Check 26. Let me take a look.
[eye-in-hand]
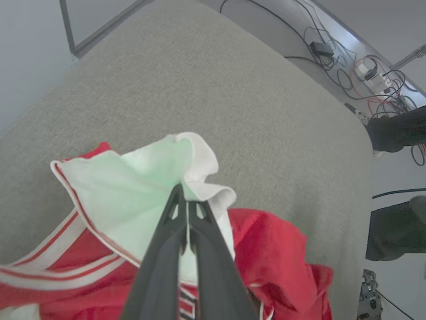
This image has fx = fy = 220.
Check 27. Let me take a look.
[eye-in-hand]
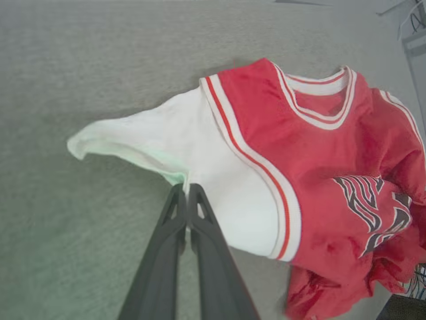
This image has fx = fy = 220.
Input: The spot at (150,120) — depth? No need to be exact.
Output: 160mm
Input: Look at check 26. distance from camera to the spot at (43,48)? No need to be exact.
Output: 399mm
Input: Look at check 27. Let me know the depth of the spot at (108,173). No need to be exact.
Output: 144mm
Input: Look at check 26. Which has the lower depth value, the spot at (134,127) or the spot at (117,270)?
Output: the spot at (117,270)
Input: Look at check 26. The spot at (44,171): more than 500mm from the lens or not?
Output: no
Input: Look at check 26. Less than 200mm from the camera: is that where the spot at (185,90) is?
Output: no
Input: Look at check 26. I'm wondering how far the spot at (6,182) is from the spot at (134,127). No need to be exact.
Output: 140mm
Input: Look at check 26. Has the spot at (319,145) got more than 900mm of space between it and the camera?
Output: no
